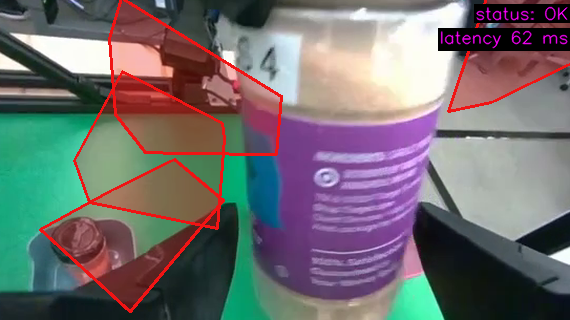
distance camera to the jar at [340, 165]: 0.07 m.
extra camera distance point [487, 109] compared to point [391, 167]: 2.69 m.
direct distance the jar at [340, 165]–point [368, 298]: 0.04 m.
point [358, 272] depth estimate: 0.08 m.
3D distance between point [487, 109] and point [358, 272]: 3.19 m.
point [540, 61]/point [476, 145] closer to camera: Point [476, 145].
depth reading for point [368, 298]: 0.09 m.
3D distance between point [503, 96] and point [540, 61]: 0.86 m.
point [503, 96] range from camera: 2.99 m.
